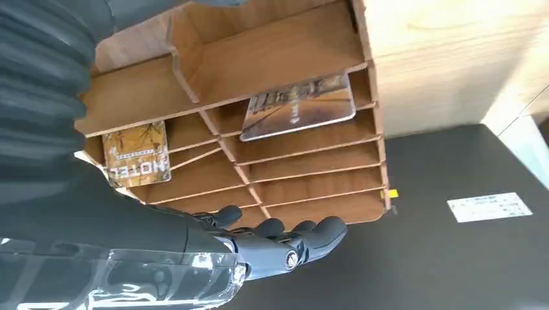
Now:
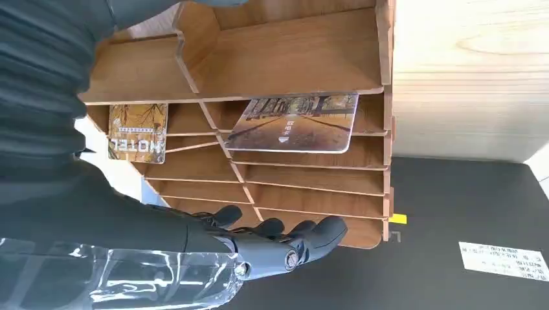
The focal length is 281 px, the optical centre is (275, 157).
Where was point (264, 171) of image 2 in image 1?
[267, 168]
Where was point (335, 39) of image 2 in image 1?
[313, 32]
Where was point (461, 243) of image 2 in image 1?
[449, 201]
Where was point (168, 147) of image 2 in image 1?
[172, 163]
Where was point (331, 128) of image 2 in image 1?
[334, 102]
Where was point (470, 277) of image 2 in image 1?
[465, 229]
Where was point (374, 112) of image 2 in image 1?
[360, 88]
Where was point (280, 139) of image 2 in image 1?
[292, 121]
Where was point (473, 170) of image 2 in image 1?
[442, 138]
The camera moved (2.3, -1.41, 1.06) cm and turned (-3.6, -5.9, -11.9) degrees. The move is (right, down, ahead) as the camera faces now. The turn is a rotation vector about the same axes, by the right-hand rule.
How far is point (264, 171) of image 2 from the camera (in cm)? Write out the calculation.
Match in image 1: (267, 168)
Lens distortion: small
Without the rotation = (267, 168) rotated by (3.6, 5.9, 11.9) degrees = (296, 152)
Disparity in x = 296 - 264 = 32 px
Pixels from centre = 296 - 275 = 21 px
Depth = (focal length * move right - pixels from centre * move ahead) / disparity = (281 * 2.3 - 21 * 1.06) / 32 = (646.3 - 22.26) / 32 = 624.04 / 32 = 19.5 cm
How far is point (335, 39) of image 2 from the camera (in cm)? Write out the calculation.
Match in image 1: (313, 32)
Lens distortion: small
Without the rotation = (313, 32) rotated by (3.6, 5.9, 11.9) degrees = (373, 21)
Disparity in x = 373 - 335 = 38 px
Pixels from centre = 373 - 275 = 98 px
Depth = (focal length * move right - pixels from centre * move ahead) / disparity = (281 * 2.3 - 98 * 1.06) / 38 = (646.3 - 103.88) / 38 = 542.42 / 38 = 14.3 cm
